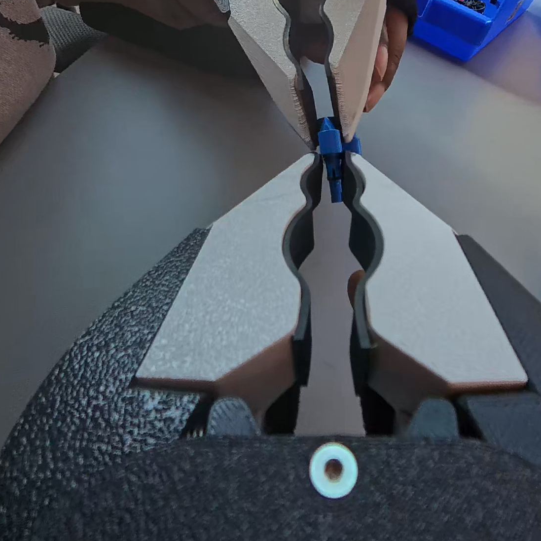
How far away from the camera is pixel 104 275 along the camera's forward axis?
20.3cm

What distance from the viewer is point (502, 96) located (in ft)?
1.084

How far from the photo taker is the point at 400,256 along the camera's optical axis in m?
0.085

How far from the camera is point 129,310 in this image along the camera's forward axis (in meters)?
0.083

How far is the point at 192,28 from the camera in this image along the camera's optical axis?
11.77 inches

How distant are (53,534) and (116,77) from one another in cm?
28.9

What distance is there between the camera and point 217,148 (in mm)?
253

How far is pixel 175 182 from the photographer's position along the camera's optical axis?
0.235 m

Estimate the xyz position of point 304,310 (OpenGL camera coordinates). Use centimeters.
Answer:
(0.7, -0.7, -7.8)

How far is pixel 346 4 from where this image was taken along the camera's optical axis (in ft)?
0.419

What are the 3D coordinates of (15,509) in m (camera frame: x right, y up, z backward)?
(-0.030, -0.028, -0.062)

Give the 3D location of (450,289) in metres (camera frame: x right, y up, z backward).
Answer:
(0.036, -0.003, -0.077)

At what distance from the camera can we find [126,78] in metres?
0.280
